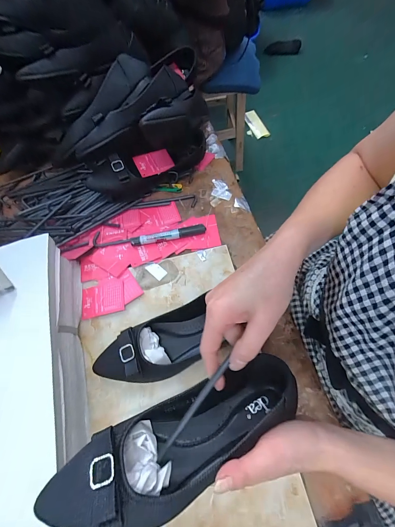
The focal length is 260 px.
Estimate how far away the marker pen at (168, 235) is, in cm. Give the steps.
Edge pixels: (130, 243), (206, 228)
True size across the line of sight ≈ 14.0 cm
Size in pixels = √((206 - 130)² + (243 - 228)²) = 77 px
Distance from the camera = focal length × true size / size in pixels = 260 × 14.0 / 77 = 47.3 cm
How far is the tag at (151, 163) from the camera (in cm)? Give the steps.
Edge pixels: (136, 168), (172, 159)
True size across the line of sight ≈ 7.4 cm
Size in pixels = √((172 - 136)² + (168 - 159)²) = 37 px
Distance from the camera = focal length × true size / size in pixels = 260 × 7.4 / 37 = 52.0 cm
